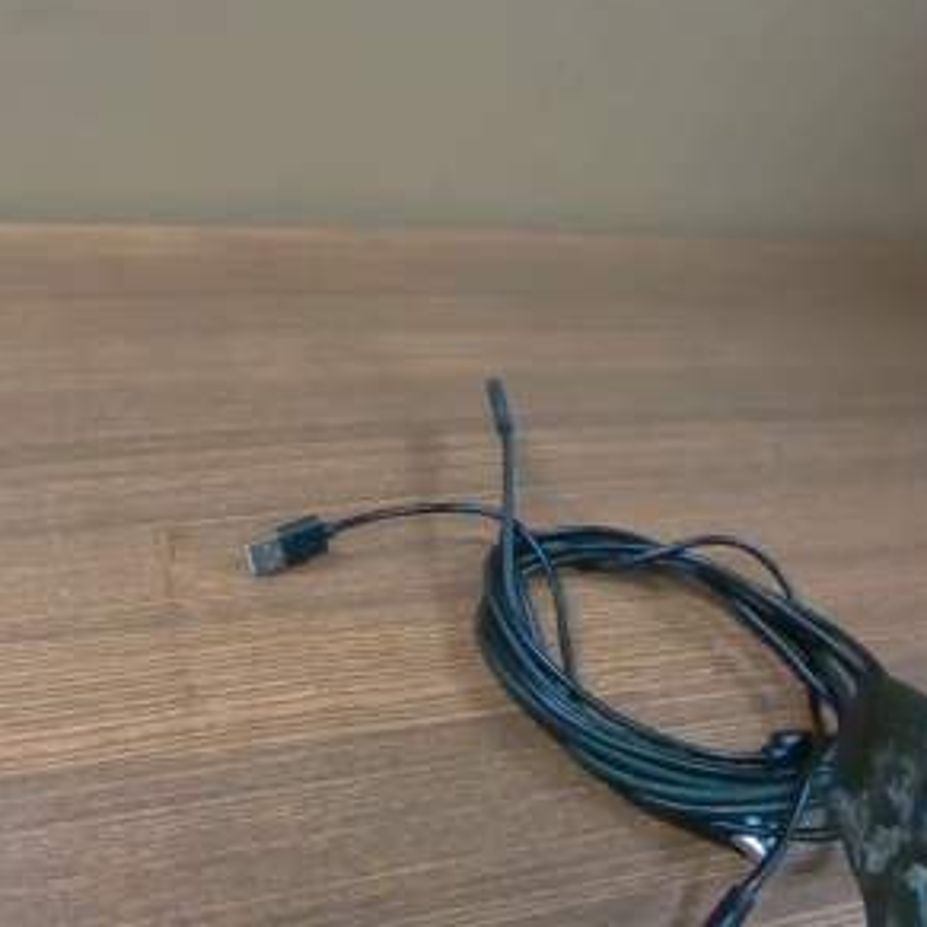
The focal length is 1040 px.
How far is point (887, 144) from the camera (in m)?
0.756
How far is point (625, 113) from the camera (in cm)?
68.4
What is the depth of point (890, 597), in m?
0.407
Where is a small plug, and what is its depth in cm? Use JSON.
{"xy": [294, 543], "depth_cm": 37.0}
